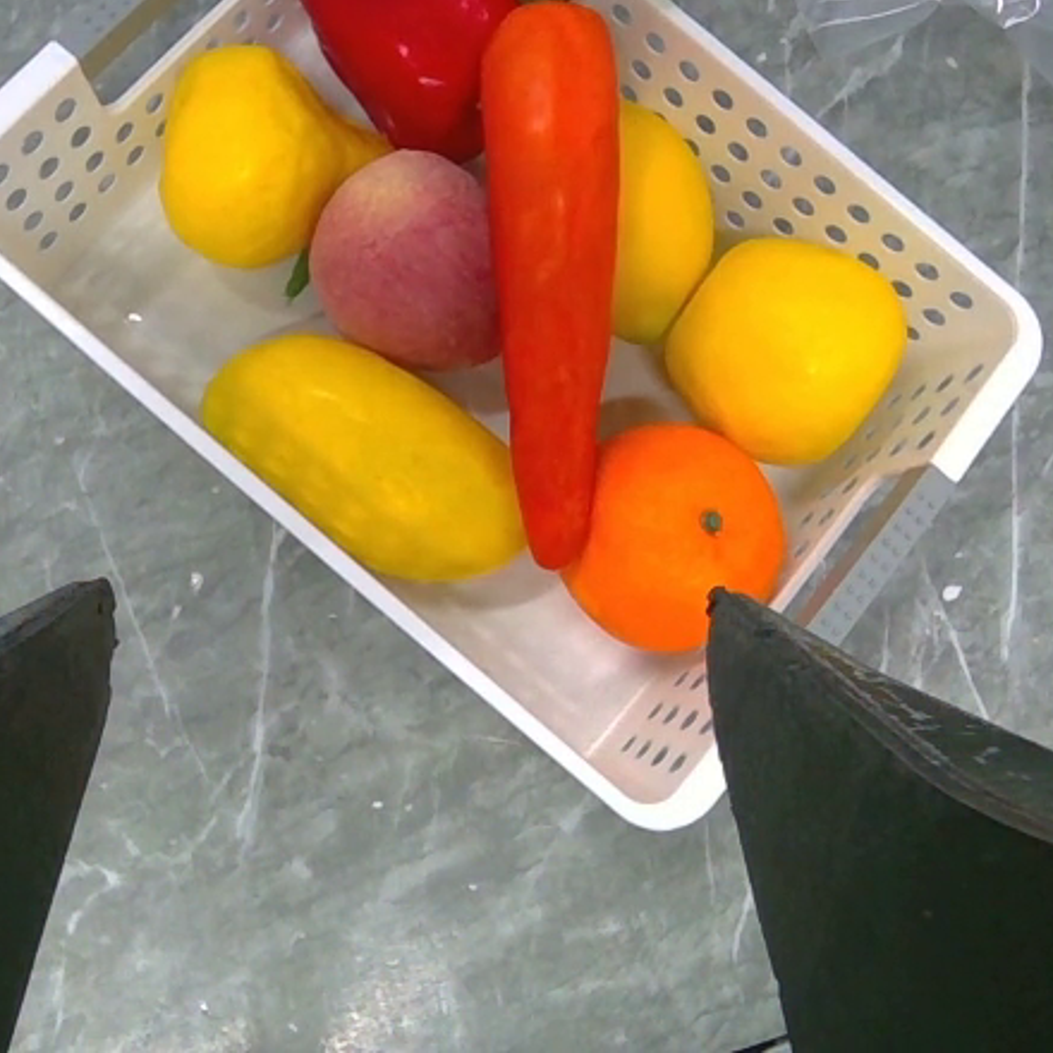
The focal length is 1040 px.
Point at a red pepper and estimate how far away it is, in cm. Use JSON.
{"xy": [546, 70], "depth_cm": 31.0}
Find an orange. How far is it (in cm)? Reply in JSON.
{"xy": [688, 520], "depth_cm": 32.0}
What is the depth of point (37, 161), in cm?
32.9
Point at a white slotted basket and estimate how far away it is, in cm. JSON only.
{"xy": [39, 185], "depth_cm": 33.6}
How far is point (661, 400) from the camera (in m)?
0.392
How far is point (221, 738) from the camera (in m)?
0.365
